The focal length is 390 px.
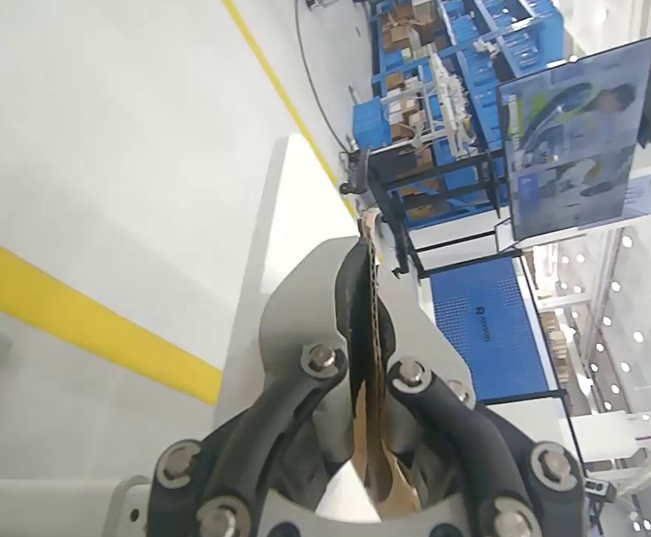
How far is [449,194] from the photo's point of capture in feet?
9.506

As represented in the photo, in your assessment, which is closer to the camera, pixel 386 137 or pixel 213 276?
pixel 213 276

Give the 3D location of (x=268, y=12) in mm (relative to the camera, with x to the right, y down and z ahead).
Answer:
(-301, -1334, 2017)

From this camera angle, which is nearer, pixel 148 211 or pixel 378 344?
pixel 378 344

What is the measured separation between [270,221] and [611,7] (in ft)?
18.513

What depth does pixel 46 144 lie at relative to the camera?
31.38 inches

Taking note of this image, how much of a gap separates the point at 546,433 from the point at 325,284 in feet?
11.787

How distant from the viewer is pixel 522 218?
2.710 m

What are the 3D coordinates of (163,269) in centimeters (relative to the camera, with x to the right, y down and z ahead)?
(-40.0, 0.3, 99.8)

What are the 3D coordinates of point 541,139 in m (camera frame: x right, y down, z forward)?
(1.303, -0.786, 2.187)

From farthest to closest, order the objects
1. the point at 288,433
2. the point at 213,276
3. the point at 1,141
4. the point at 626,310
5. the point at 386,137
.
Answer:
the point at 626,310, the point at 386,137, the point at 213,276, the point at 1,141, the point at 288,433

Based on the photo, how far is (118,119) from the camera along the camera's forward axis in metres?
0.981

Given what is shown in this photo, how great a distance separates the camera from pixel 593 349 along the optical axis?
5728 mm

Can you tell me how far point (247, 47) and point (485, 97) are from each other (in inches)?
99.94

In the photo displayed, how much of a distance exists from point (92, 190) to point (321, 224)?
726 mm

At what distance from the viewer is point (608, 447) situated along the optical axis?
14.835ft

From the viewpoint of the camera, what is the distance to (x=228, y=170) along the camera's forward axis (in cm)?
137.0

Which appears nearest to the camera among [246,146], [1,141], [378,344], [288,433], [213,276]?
[288,433]

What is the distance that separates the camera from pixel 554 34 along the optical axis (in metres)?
3.597

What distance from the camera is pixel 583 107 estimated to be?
1.992 m

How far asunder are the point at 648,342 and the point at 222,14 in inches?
268.33

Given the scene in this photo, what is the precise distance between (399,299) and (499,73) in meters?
4.264

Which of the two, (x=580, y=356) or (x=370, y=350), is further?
(x=580, y=356)
